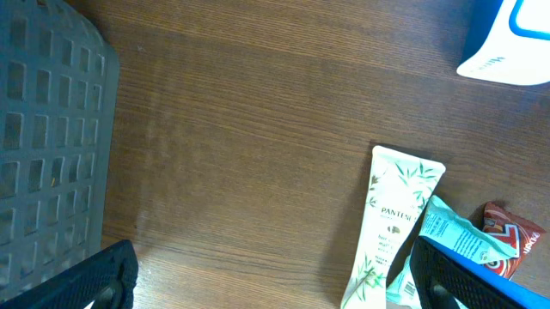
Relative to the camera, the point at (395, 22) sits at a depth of 0.314 meters.
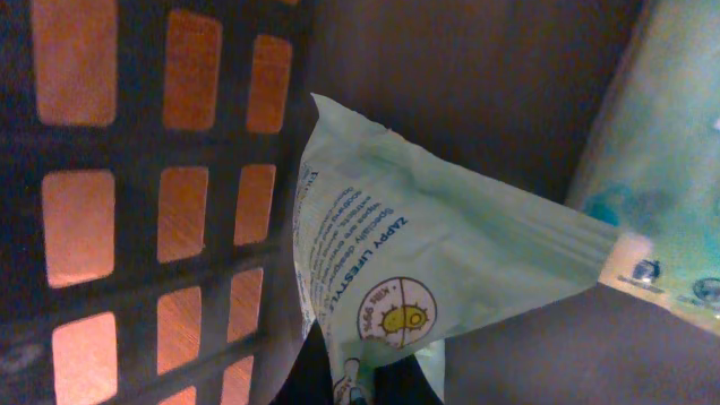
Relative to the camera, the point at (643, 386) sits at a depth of 0.083 meters.
